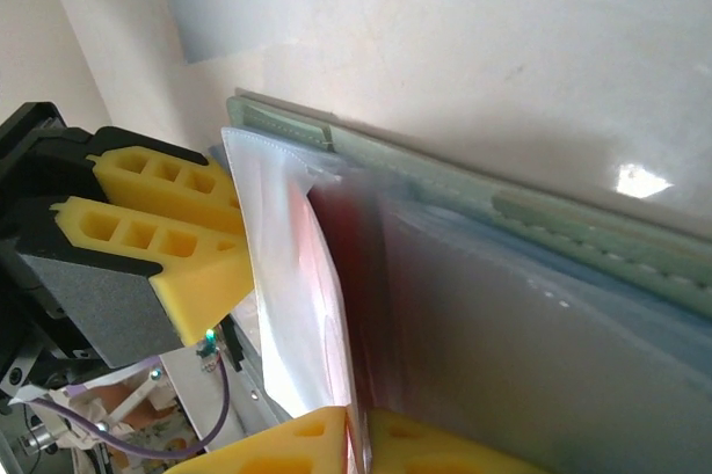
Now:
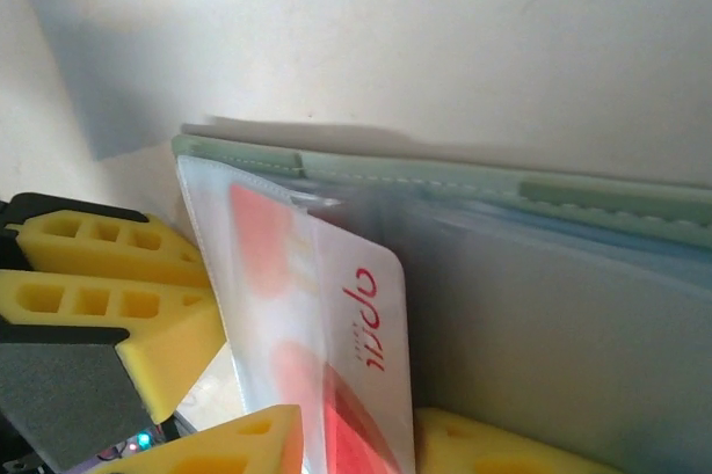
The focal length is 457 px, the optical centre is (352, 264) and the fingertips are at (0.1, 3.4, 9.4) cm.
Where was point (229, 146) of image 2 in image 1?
[271, 114]
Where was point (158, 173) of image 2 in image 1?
[219, 125]
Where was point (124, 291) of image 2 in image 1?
[169, 229]
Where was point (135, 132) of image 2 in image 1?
[204, 86]
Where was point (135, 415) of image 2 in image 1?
[168, 336]
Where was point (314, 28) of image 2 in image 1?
[335, 33]
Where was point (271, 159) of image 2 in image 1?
[307, 130]
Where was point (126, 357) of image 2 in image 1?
[159, 289]
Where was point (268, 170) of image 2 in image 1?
[302, 140]
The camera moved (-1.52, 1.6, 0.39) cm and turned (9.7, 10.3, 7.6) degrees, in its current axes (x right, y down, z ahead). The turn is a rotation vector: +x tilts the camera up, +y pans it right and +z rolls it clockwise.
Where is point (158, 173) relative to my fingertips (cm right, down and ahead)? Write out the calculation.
In image 1: (219, 125)
Lens distortion: small
With the camera's turn undone = (219, 125) rotated by (-9.7, -10.3, -7.6) degrees = (117, 224)
Parallax in y = 224 − 173 = 51 px
Pixels from centre = 224 − 264 = -40 px
Depth = (focal length × move down − pixels from centre × move ahead) / parallax = (457 × 1.6 − (-40) × 0.39) / 51 = (731.2 − (-15.6)) / 51 = 746.8 / 51 = 14.6 cm
Right of the camera = (x − centre x) × depth / focal length = (158 − 352) × 14.6 / 457 = -6.2 cm
Down from the camera = (y − centre y) × depth / focal length = (173 − 264) × 14.6 / 457 = -2.9 cm
Offset = (right, down, depth) − fingertips = (-6.2, -2.9, 14.6) − (0.1, 3.4, 9.4) = (-6.3, -6.3, 5.2) cm
Is that point where the fingertips would close? no
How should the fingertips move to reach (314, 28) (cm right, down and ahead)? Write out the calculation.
In image 1: (335, 33)
Lens distortion: small
With the camera's turn undone = (335, 33) rotated by (-9.7, -10.3, -7.6) degrees = (231, 128)
Parallax in y = 128 − 28 = 100 px
Pixels from centre = 128 − 264 = -136 px
Depth = (focal length × move down − pixels from centre × move ahead) / parallax = (457 × 1.6 − (-136) × 0.39) / 100 = (731.2 − (-53.04)) / 100 = 784.24 / 100 = 7.8 cm
Right of the camera = (x − centre x) × depth / focal length = (314 − 352) × 7.8 / 457 = -0.6 cm
Down from the camera = (y − centre y) × depth / focal length = (28 − 264) × 7.8 / 457 = -4.0 cm
Offset = (right, down, depth) − fingertips = (-0.6, -4.0, 7.8) − (0.1, 3.4, 9.4) = (-0.7, -7.4, -1.6) cm
Is that point where the fingertips would close? no
